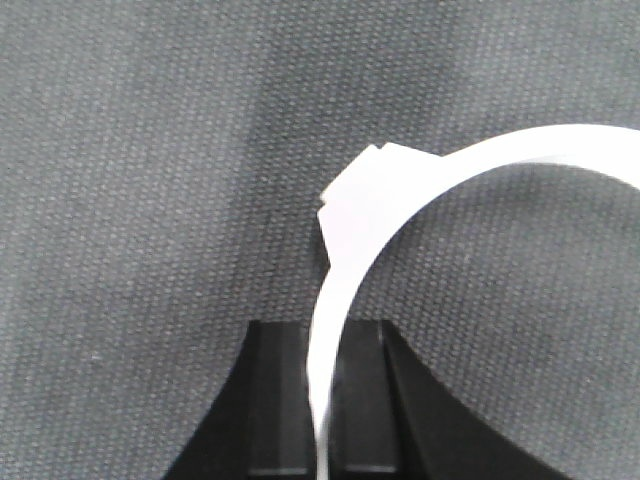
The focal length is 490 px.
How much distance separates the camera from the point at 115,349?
12.6 centimetres

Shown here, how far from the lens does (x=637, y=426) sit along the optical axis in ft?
0.41

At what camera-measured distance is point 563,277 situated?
0.13 metres

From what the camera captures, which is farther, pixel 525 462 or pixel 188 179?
pixel 188 179

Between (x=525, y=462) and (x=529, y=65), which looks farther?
(x=529, y=65)

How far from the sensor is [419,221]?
5.00 inches

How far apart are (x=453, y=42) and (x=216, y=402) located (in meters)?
0.10

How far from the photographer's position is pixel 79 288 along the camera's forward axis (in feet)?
0.41

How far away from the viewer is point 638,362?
126mm

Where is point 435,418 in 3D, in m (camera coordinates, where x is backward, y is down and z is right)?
(-0.076, 0.030, 0.018)

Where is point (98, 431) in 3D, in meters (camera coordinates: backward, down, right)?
(-0.126, 0.052, -0.056)

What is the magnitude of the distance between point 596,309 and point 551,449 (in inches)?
1.48

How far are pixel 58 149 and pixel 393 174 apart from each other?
0.278 ft

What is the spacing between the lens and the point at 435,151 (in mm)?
125

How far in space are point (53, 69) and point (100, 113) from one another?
1.6cm

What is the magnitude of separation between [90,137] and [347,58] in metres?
0.07

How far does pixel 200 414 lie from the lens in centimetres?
12.5

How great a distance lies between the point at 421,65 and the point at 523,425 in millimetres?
95

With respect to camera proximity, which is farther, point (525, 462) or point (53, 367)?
point (53, 367)

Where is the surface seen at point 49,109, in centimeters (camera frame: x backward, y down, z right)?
(-12.7, -2.9, -6.8)

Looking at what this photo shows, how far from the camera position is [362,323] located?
107mm
